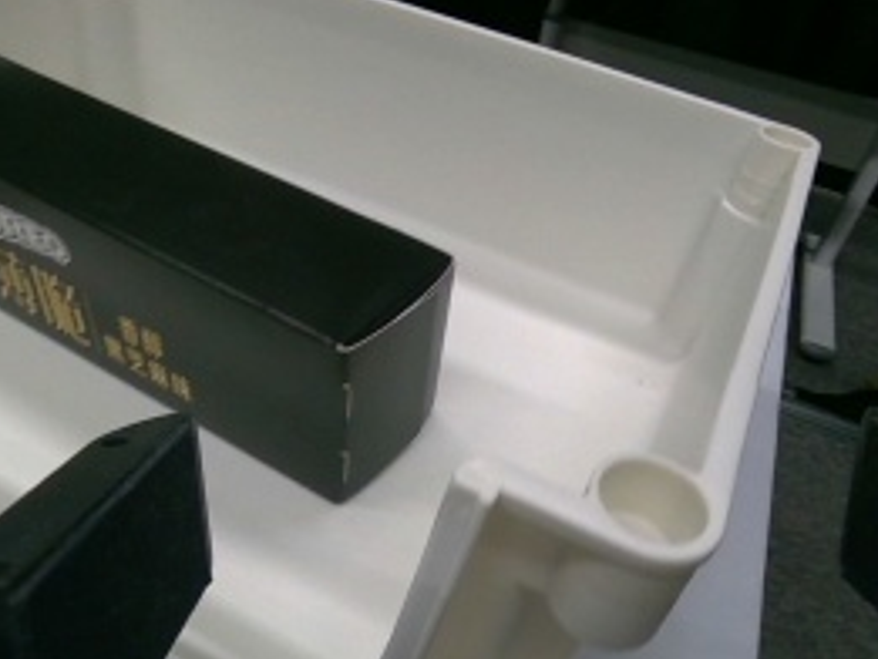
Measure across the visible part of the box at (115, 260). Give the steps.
Physical size ≈ 6.7 cm
Endpoints: (72, 347), (177, 136)
Size in the image = sqrt((177 - 72)^2 + (347 - 136)^2) = 236 px
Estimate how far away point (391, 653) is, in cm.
11.3
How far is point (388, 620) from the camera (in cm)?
17.0
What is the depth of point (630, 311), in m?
0.277
